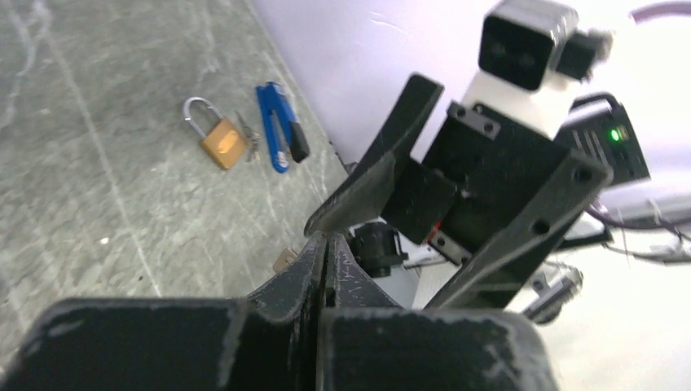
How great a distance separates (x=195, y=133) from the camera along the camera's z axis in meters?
0.47

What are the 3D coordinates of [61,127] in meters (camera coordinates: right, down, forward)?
(-0.270, -0.067, 0.331)

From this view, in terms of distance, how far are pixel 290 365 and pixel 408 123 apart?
177 millimetres

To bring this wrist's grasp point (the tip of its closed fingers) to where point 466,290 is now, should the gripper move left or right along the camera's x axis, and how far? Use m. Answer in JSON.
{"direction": "right", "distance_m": 0.063}

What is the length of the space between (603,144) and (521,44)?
120 mm

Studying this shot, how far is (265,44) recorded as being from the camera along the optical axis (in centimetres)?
66.2

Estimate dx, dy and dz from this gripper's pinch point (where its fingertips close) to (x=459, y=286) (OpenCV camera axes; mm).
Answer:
(59, 23, 11)

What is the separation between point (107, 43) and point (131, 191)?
0.17 m

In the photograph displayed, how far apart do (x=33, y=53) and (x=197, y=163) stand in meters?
0.19

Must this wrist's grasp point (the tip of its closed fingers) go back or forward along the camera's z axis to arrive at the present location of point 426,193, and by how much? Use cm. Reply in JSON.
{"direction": "forward", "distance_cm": 8.1}

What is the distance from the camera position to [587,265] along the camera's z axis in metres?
1.06

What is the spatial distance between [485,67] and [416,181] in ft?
0.27

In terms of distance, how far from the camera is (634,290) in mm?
1083

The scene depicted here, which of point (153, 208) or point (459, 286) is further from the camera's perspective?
point (153, 208)

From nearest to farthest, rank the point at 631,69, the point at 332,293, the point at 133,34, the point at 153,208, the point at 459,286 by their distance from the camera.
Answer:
1. the point at 332,293
2. the point at 459,286
3. the point at 153,208
4. the point at 133,34
5. the point at 631,69

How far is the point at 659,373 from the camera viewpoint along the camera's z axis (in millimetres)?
1297

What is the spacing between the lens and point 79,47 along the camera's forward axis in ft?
1.20

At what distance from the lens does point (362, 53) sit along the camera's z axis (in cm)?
69.8

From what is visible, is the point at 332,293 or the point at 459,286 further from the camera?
the point at 459,286

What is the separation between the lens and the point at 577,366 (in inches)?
55.45

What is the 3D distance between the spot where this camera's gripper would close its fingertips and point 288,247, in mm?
427

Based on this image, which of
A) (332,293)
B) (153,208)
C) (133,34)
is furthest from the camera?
(133,34)

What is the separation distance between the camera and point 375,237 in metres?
0.55

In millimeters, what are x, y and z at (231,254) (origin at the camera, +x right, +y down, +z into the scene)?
(-150, 75, 463)

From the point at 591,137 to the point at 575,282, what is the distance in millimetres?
673

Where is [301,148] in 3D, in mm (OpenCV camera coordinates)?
(-68, -78, 564)

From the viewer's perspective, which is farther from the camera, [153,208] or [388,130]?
[153,208]
